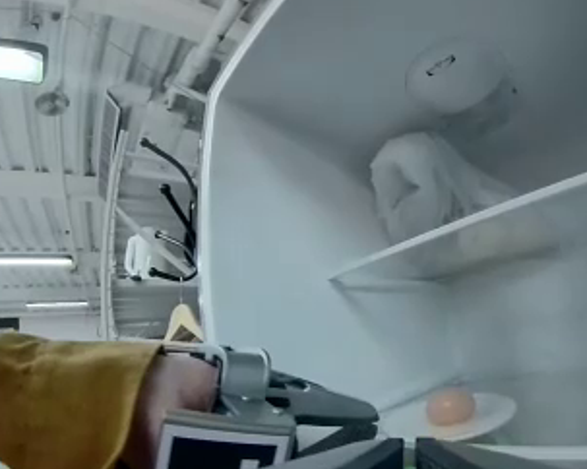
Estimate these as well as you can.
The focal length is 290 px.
- What distance is pixel <293, 264> from the camera at (meters)? Just the number.
= 0.352
- What's the camera's distance to pixel <483, 95> (meters)? Just the number.
= 0.323
- Distance of pixel <161, 312> from the lens (meters)? Just the number.
= 1.527
- Which is farther away in this picture, pixel <295, 55> or pixel <568, 450>?
= pixel <295, 55>
- Could you estimate how far pixel <370, 382> is from the camera (meters)? Just the number.
= 0.343
